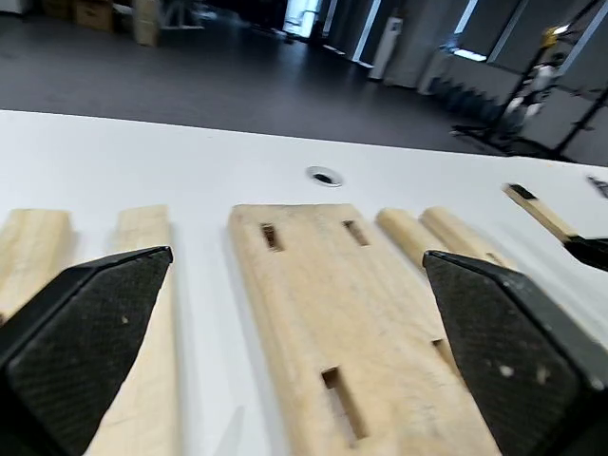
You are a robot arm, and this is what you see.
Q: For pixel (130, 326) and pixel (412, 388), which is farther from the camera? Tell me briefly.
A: Pixel (412, 388), by depth.
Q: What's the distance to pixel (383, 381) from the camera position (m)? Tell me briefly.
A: It's roughly 0.169 m from the lens.
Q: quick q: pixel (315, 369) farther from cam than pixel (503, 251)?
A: Nope.
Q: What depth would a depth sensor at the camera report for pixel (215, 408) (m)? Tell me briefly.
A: Depth: 0.159 m.
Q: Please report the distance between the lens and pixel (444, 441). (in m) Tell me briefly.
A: It's roughly 0.153 m from the lens.
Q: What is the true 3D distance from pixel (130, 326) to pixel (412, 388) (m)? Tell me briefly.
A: Best guess: 0.160 m.
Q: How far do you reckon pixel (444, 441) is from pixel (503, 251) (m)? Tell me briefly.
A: Estimated: 0.323 m.
